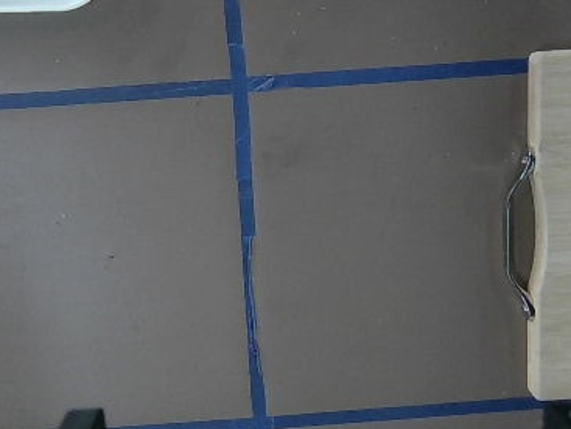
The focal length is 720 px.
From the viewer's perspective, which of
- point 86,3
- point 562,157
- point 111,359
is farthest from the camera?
point 111,359

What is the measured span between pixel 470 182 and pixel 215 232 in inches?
6.87

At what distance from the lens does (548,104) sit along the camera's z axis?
0.463 meters

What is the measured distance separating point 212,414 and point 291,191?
0.556 feet

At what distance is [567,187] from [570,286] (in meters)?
0.069

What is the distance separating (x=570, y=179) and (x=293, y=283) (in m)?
0.195

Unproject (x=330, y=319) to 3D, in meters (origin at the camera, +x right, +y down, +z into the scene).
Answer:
(0.031, 0.072, 0.508)

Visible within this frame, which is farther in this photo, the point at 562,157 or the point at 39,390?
the point at 39,390

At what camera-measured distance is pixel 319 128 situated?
18.69 inches

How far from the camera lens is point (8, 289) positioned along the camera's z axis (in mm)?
487

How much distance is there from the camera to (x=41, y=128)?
0.464m

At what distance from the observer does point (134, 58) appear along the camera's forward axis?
0.457 metres

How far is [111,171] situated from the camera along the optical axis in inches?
18.65

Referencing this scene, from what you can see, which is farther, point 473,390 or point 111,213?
point 473,390

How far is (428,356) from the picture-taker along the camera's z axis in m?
0.519

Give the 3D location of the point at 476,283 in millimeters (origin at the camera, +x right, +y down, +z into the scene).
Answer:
(132, 47, 507)

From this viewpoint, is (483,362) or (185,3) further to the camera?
(483,362)

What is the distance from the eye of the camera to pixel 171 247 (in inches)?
19.26

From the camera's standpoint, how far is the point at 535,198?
482 millimetres

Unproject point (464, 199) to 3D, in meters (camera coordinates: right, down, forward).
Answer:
(0.120, -0.010, 0.492)

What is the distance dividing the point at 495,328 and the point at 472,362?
1.16 inches

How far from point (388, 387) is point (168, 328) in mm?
160

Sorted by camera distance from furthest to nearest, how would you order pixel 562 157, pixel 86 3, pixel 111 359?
pixel 111 359 → pixel 562 157 → pixel 86 3
